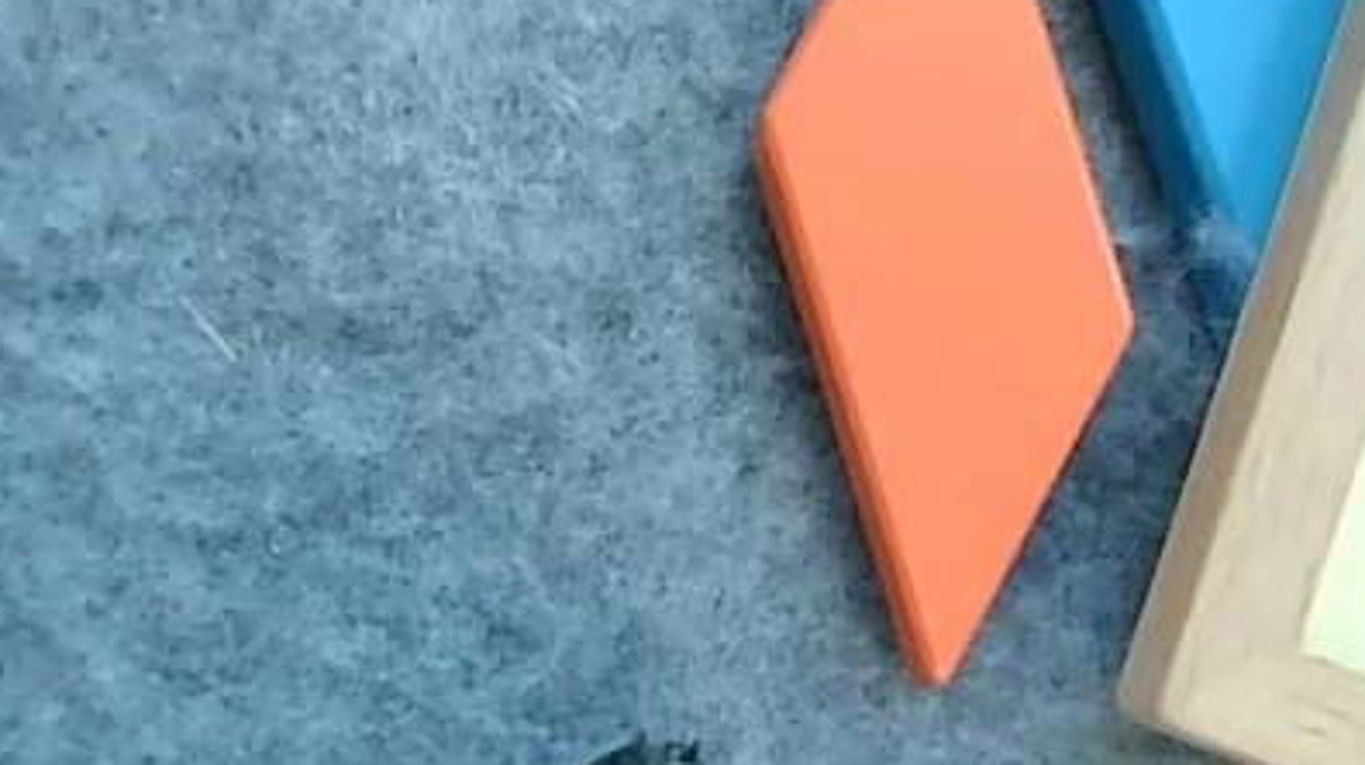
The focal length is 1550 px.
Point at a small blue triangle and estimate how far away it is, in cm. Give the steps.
Pixel: (1215, 22)
Opposite edges: (1124, 96), (1338, 18)
Size in the image = √((1338 − 1124)² + (96 − 18)²) = 228 px
Real size ≈ 1.9 cm
Depth = focal length × real size / size in the image = 1550 × 1.9 / 228 = 12.9 cm
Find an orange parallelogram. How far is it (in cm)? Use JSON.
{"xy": [946, 298], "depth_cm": 12.6}
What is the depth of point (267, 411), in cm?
12.8
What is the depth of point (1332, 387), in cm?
12.2
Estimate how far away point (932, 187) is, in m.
0.126
